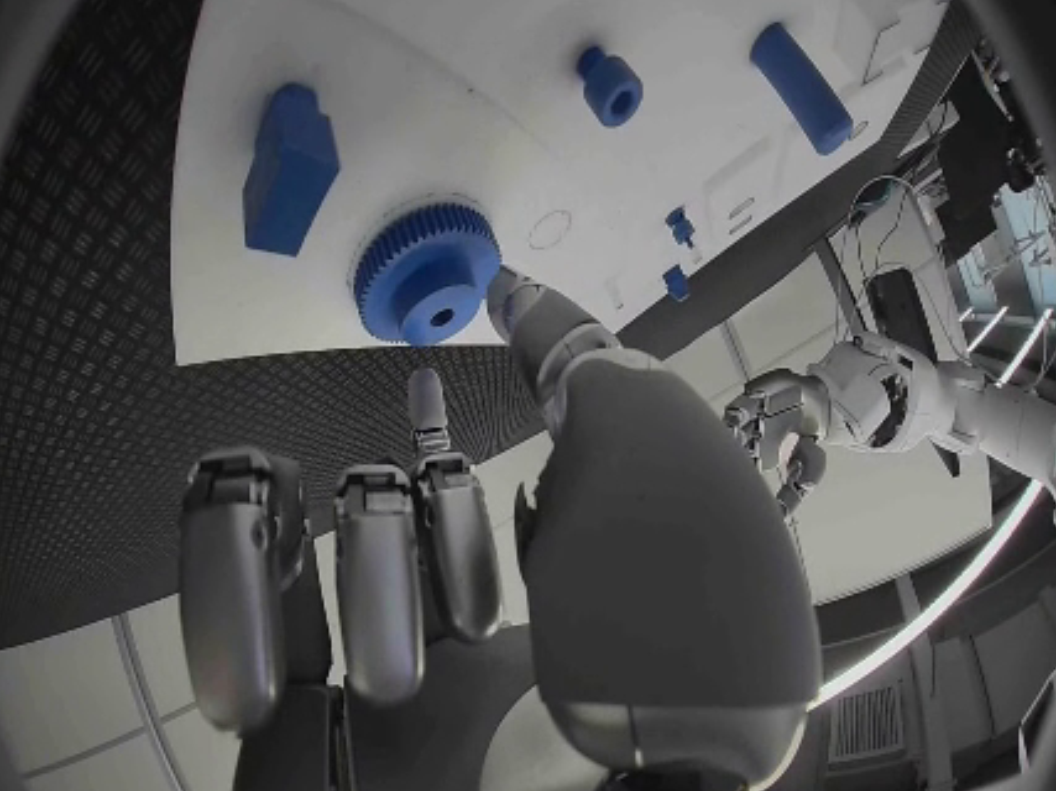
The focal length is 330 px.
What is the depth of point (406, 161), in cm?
8.3
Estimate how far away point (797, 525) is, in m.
1.097
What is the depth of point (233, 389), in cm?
12.5
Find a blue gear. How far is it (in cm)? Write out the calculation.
Location: (438, 278)
Edges: (426, 206), (426, 344)
Span in the image = 344 - 206 = 138 px
True span ≈ 4.7 cm
Depth = focal length × true span / span in the image = 330 × 4.7 / 138 = 11.2 cm
